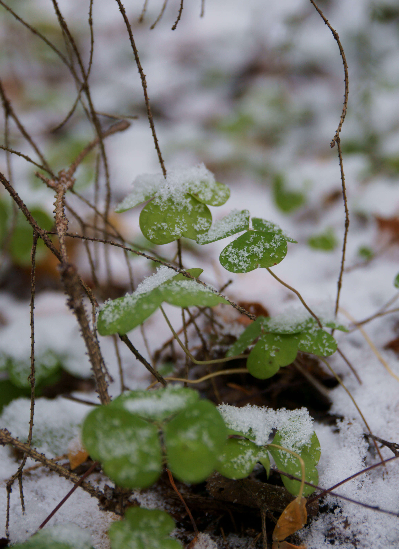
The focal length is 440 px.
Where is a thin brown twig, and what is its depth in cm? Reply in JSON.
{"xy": [345, 228], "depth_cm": 13.8}
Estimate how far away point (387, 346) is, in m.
0.17
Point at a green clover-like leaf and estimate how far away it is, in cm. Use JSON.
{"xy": [153, 298], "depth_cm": 10.9}
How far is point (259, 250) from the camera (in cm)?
12.8
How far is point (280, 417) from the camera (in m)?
0.12
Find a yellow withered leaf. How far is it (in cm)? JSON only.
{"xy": [291, 520], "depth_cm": 10.9}
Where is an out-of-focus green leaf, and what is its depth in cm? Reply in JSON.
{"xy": [194, 442], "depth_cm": 9.1}
